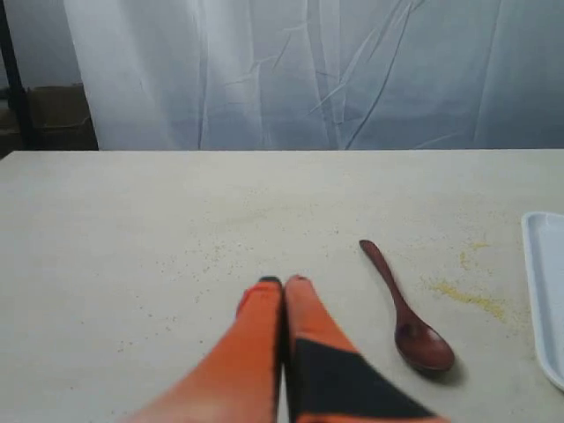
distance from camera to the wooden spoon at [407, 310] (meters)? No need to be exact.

About 0.37 m.

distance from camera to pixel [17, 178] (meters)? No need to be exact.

About 0.61 m.

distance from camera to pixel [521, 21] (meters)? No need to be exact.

About 0.70 m.

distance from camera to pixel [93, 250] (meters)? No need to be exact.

About 0.46 m.

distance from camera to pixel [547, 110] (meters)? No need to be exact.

About 0.76 m.

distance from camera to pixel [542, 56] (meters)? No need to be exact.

About 0.72 m.

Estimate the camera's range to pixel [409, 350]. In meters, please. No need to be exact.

About 0.33 m.

